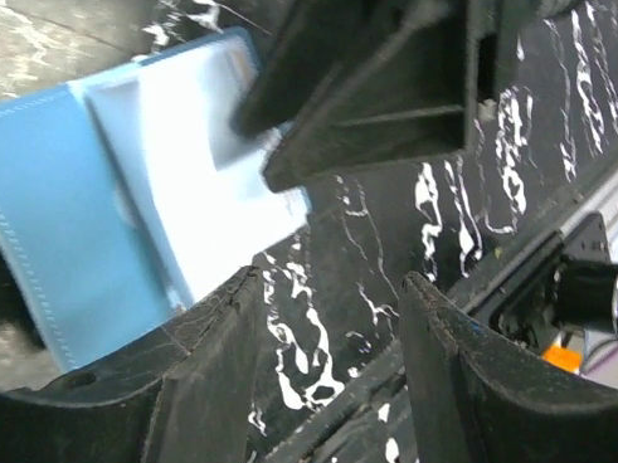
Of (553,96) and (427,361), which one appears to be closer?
(427,361)

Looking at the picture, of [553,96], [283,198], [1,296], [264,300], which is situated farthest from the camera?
[553,96]

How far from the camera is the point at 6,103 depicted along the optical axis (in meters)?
0.194

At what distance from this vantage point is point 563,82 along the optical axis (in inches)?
18.92

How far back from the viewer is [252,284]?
0.436ft

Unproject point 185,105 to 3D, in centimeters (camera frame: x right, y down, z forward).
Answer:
(-5.1, -5.3, 22.9)

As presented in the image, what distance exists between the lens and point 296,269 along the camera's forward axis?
12.04 inches

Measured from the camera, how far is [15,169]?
193 mm

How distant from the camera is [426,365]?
0.104 meters

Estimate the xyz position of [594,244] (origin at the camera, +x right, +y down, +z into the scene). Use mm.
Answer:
(283, 13, 523)

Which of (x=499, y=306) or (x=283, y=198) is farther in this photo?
(x=499, y=306)

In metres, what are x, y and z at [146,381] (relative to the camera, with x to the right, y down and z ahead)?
(-0.021, 0.020, 0.074)

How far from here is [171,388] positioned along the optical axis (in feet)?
0.238

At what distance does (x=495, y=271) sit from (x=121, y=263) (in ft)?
1.002

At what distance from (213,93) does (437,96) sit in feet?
0.316

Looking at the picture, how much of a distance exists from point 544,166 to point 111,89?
1.250ft

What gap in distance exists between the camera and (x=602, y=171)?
545 millimetres

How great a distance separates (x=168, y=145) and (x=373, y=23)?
0.099m

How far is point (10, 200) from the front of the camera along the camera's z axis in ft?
0.631

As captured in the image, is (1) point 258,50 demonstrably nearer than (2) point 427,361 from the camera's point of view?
No

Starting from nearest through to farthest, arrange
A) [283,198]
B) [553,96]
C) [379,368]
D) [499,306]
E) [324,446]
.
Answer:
[283,198] → [324,446] → [379,368] → [499,306] → [553,96]

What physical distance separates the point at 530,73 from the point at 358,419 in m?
0.312

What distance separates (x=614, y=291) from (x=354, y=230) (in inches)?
9.66
